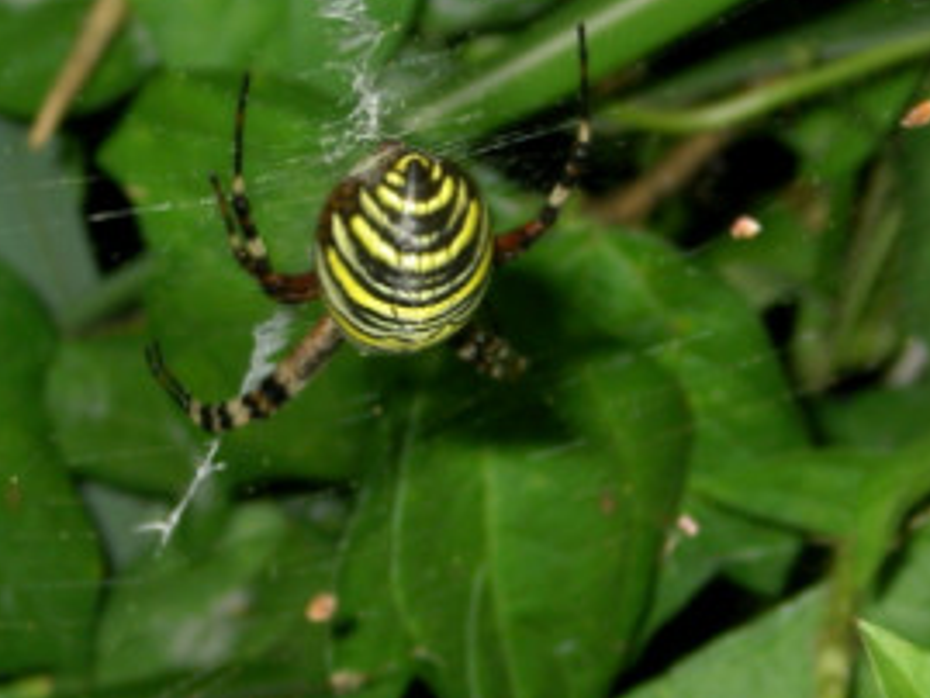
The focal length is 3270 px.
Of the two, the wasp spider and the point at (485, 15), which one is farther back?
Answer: From the camera's viewpoint, the farther of the wasp spider and the point at (485, 15) is the point at (485, 15).
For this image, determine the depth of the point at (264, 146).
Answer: The point at (264, 146) sits 0.238 m from the camera.
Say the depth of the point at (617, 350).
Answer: Relative to the camera, the point at (617, 350) sits at a depth of 0.242 m.
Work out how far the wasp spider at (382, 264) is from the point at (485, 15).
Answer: The real-world distance between the wasp spider at (382, 264) and the point at (485, 15) is approximately 0.040 m.
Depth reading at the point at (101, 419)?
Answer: From where the picture was taken, the point at (101, 419) is about 0.259 m away.
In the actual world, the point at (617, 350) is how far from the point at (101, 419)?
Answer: The Euclidean distance from the point at (617, 350) to the point at (101, 419) measures 0.044 m.
